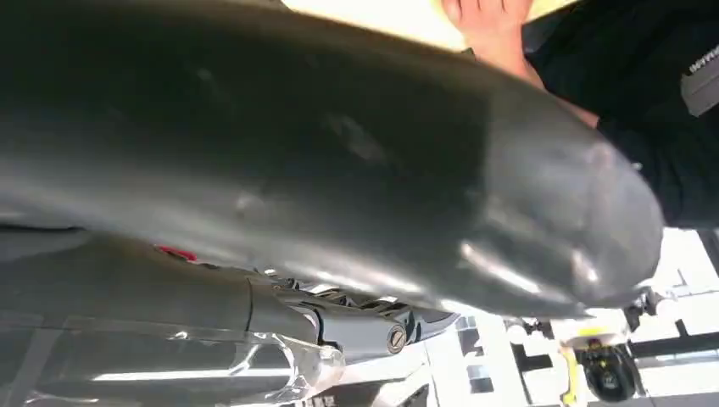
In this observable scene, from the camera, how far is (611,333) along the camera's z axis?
1.423 meters

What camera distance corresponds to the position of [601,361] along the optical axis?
1.469 meters
